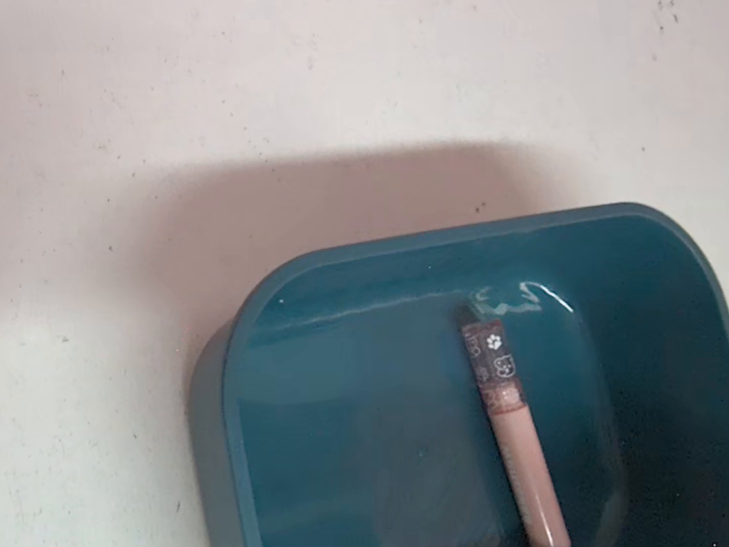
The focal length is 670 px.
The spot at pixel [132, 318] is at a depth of 10 inches.
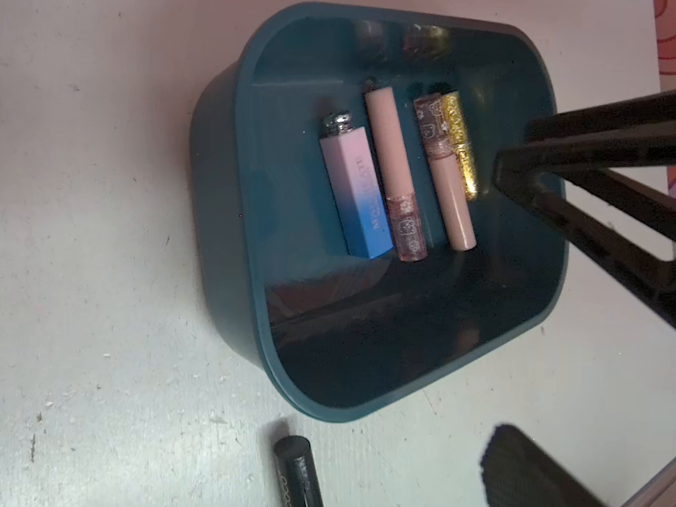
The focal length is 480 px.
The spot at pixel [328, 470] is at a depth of 12 inches.
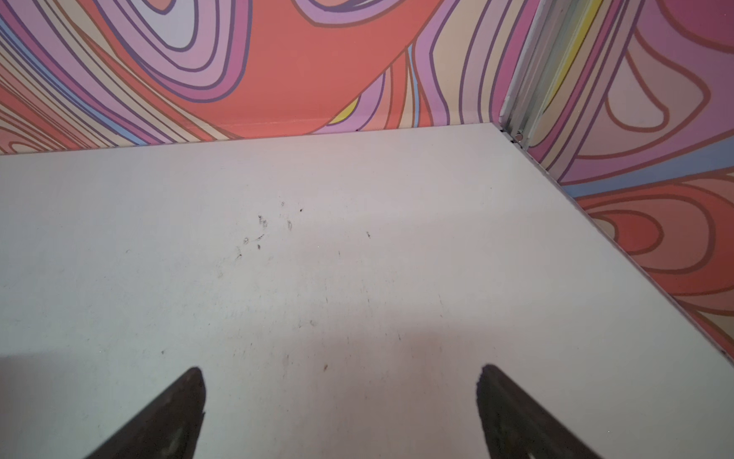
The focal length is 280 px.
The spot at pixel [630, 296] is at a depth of 9 inches.
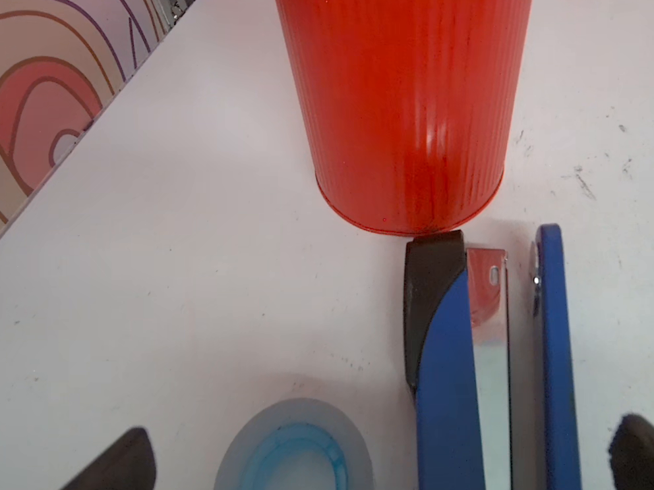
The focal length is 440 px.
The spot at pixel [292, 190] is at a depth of 10 inches.
